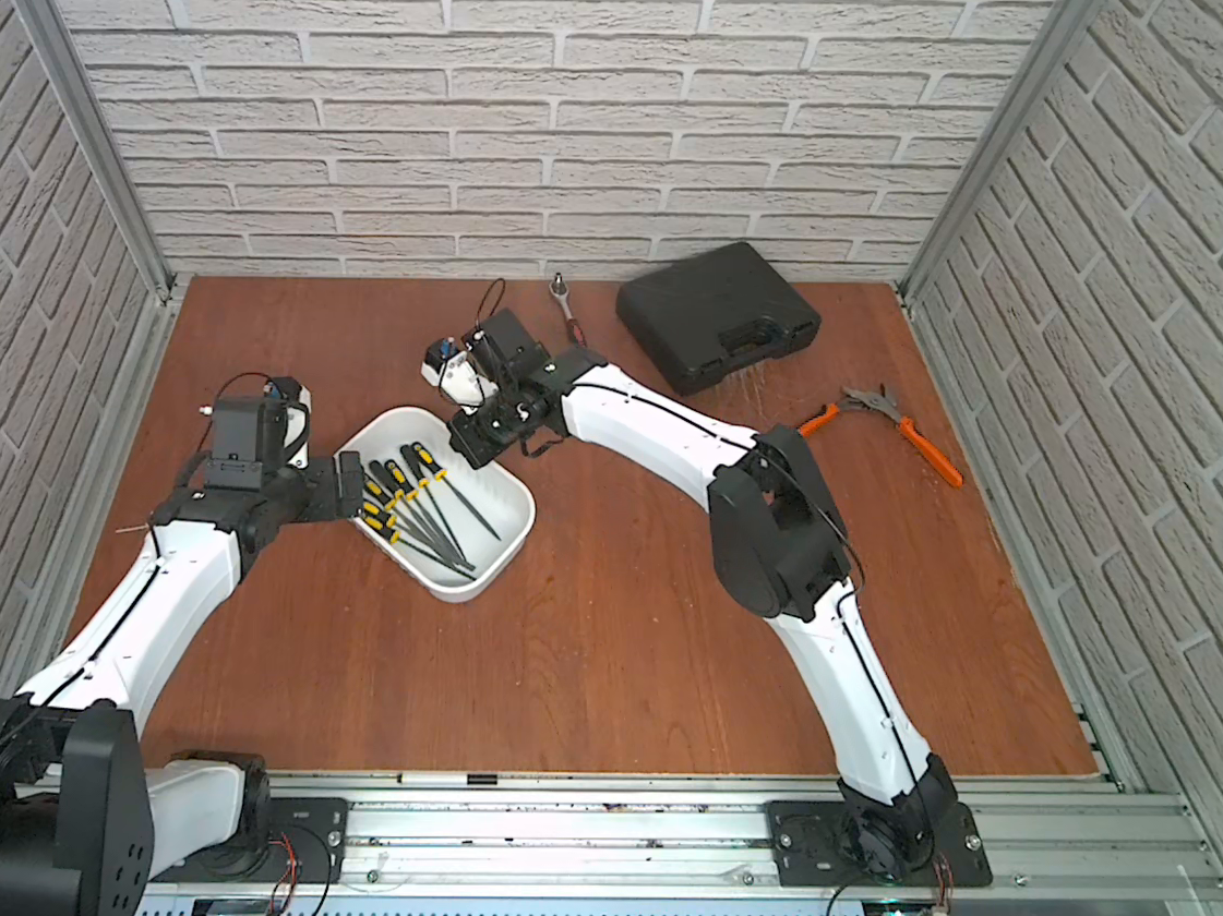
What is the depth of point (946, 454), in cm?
104.2
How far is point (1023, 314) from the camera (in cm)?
101.6
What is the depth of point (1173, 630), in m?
0.789
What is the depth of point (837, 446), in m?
1.047
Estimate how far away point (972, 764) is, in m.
0.807
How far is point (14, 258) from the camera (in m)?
0.898
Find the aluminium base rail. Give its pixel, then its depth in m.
(563, 872), 0.752 m
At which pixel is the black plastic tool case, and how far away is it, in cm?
(702, 321), 113.9 cm
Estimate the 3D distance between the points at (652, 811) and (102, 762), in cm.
57.5
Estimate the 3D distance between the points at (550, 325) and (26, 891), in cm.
88.4
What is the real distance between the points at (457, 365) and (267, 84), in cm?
45.4
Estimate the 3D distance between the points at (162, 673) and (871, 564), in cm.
79.8
